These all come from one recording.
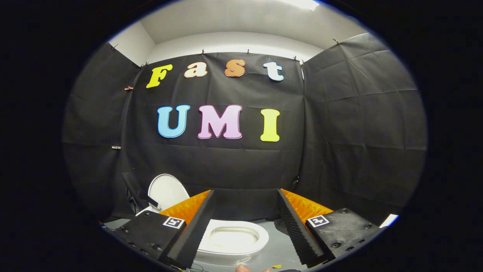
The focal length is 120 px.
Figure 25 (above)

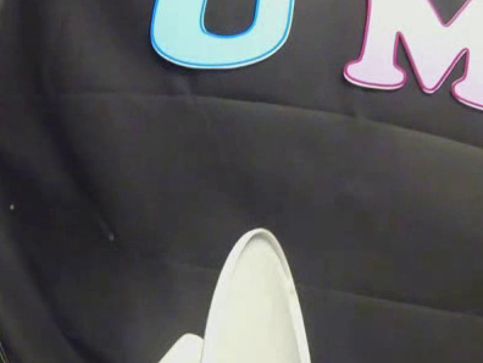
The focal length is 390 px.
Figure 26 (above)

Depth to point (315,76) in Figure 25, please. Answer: About 34.8 inches.
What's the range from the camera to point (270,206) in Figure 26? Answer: About 33.6 inches.
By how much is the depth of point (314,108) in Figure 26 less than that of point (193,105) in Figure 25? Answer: 9.0 inches.
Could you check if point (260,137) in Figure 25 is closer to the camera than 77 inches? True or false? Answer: True.
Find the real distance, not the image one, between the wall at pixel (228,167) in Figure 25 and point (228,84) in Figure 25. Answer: About 33.8 inches.
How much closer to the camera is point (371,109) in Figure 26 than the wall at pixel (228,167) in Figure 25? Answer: 9.4 inches.
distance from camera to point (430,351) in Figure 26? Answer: About 30.8 inches.
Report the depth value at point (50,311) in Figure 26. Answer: About 41.4 inches.
